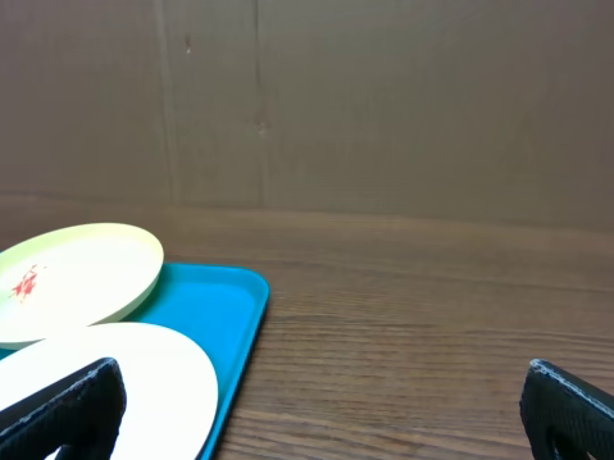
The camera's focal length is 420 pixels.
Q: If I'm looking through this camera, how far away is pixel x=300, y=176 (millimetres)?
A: 623 millimetres
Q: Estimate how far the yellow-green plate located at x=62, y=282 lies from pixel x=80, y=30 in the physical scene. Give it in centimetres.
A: 36.9 centimetres
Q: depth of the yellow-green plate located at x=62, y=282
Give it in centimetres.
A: 44.7 centimetres
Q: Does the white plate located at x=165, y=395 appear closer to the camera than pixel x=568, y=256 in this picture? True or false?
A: true
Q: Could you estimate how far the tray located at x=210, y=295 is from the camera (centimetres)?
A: 43.5 centimetres
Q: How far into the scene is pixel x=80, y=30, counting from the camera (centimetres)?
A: 58.7 centimetres
